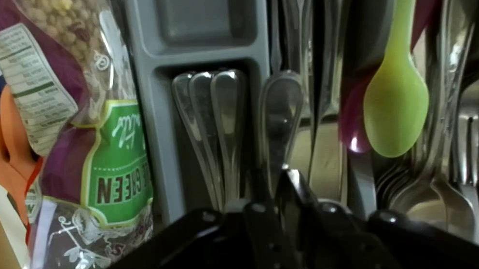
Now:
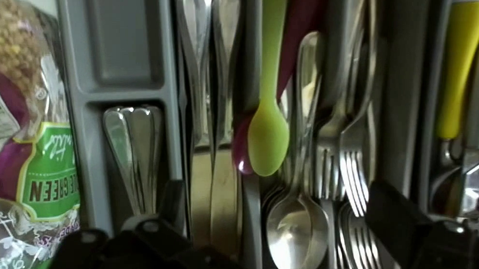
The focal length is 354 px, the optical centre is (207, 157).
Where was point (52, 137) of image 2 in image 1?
[120, 119]
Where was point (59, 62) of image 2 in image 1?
[119, 19]
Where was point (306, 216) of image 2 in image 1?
[440, 208]
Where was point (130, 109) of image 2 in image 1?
[206, 74]
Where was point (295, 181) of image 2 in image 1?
[430, 162]
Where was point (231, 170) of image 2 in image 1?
[336, 148]
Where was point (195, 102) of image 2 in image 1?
[295, 59]
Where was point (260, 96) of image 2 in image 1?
[387, 48]
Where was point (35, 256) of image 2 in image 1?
out of view
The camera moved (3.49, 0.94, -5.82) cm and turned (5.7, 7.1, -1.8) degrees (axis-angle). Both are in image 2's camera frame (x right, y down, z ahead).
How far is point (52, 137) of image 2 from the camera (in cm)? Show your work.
Match in image 1: (120, 119)
Lens distortion: small
Corrected for the turn = (120, 119) rotated by (-5.7, -7.1, 1.8) degrees = (73, 150)
Disparity in x = 73 - 52 = 21 px
Pixels from centre = 73 - 207 = -134 px
Depth = (focal length * move right - pixels from centre * move ahead) / disparity = (354 * 3.49 - (-134) * (-5.82)) / 21 = (1235.46 - 779.88) / 21 = 455.58 / 21 = 21.7 cm
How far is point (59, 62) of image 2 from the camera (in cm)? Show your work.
Match in image 1: (119, 19)
Lens distortion: small
Corrected for the turn = (119, 19) rotated by (-5.7, -7.1, 1.8) degrees = (79, 50)
Disparity in x = 79 - 59 = 20 px
Pixels from centre = 79 - 207 = -128 px
Depth = (focal length * move right - pixels from centre * move ahead) / disparity = (354 * 3.49 - (-128) * (-5.82)) / 20 = (1235.46 - 744.96) / 20 = 490.5 / 20 = 24.5 cm
